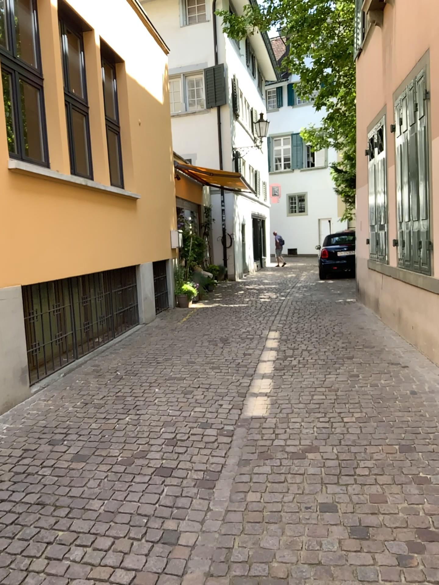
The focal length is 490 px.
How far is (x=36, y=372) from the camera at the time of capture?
484 centimetres

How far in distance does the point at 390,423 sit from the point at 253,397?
119 cm

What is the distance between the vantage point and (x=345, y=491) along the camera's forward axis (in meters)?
2.65

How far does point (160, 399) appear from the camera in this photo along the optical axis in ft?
13.9

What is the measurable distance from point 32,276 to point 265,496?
296 centimetres

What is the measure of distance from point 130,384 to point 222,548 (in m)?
2.57

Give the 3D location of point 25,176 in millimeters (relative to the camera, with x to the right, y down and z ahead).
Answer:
(-1756, -1033, 4410)

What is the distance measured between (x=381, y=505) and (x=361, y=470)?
36 centimetres

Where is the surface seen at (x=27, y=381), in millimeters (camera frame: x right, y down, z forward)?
(-1732, 816, 4402)

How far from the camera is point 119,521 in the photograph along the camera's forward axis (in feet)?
8.16

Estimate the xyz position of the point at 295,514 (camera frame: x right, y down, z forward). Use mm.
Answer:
(377, 1129, 2477)

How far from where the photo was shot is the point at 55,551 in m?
2.27

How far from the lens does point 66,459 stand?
10.4 feet

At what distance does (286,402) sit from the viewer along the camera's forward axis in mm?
4086

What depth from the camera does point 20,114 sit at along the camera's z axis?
14.1 ft

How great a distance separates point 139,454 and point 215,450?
1.63 feet

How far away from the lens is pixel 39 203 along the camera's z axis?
4555mm
